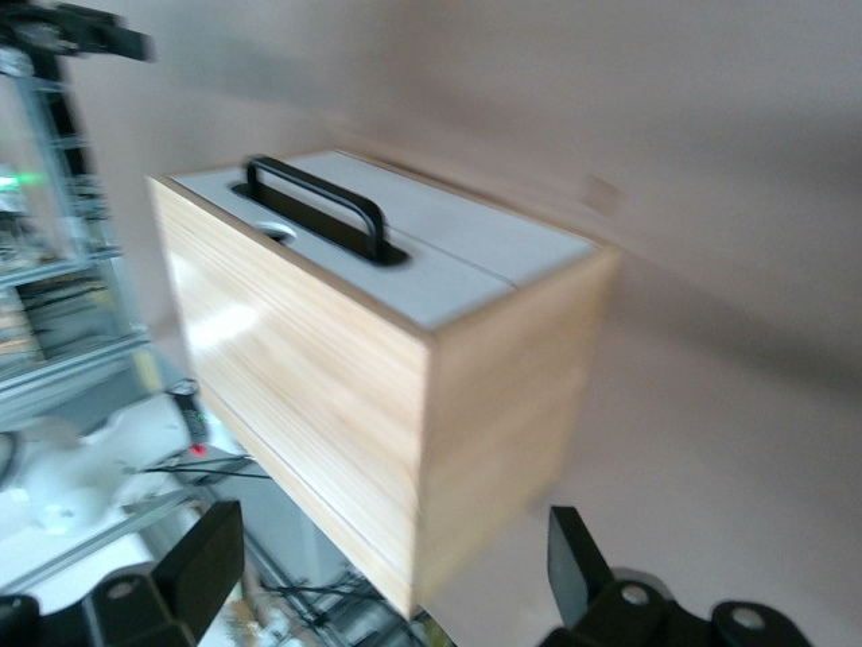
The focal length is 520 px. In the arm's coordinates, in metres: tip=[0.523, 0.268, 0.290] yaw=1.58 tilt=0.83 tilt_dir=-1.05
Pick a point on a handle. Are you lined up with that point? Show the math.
Handle: pixel (372, 245)
Going straight down, the gripper lands at: (707, 264)
Error right in the image ≈ -0.160 m
Error up in the image ≈ 0.018 m
Image right, in the arm's axes = (cos(yaw), sin(yaw)) = (cos(1.58), sin(1.58)) = (-0.009, 1.000)
Image up, in the arm's axes = (-sin(yaw), cos(yaw)) = (-1.000, -0.009)
Move = error right · image right + error up · image up = -0.160 · (-0.009, 1.000) + 0.018 · (-1.000, -0.009) = (-0.017, -0.160) m
Goal = tip + move = (0.523, 0.268) + (-0.017, -0.160) = (0.506, 0.108) m
Length of the move = √((-0.017)² + (-0.160)²) = 0.161 m
Lined up (within 0.02 m)? 0.161 ≥ 0.02, so no
